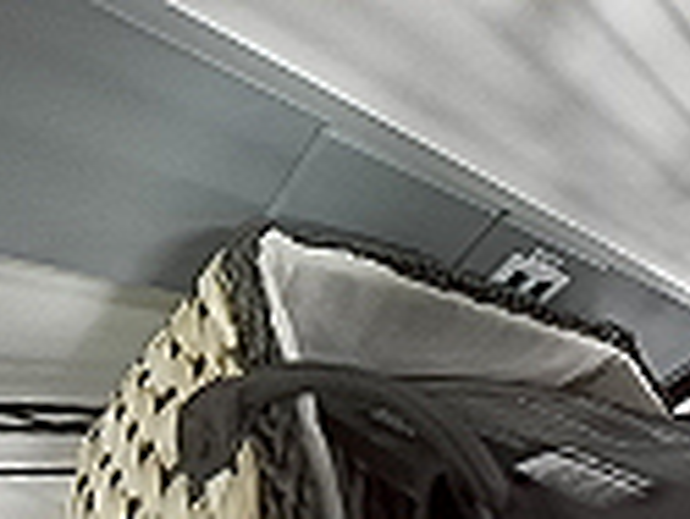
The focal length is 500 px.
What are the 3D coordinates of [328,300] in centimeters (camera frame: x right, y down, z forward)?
(-0.8, 2.1, 24.9)

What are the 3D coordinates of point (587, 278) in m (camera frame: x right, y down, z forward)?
(0.186, 0.015, 0.367)

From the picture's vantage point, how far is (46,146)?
0.661ft

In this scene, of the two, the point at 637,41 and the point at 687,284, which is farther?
the point at 687,284

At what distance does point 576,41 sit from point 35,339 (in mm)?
376

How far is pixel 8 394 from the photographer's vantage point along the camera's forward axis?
344mm

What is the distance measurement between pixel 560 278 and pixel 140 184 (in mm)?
285

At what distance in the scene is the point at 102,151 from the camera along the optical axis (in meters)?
0.208

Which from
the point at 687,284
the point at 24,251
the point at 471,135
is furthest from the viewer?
the point at 687,284

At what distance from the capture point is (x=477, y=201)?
0.934 feet

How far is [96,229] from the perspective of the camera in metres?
0.232

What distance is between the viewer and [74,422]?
1.048ft

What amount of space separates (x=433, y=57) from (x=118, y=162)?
16.4 cm

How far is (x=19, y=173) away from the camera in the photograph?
0.206m

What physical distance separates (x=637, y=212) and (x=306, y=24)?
32.3 centimetres

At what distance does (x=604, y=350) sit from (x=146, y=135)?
1.179 ft

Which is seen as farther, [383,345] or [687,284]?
[687,284]

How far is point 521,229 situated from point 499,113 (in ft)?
0.239

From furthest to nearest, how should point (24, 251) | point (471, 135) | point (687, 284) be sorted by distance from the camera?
point (687, 284) → point (471, 135) → point (24, 251)

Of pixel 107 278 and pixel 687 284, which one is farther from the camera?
pixel 687 284

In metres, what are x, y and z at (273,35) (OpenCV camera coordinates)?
(-0.033, -0.104, 0.234)

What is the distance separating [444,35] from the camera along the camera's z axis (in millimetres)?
257

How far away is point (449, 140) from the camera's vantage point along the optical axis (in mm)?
304
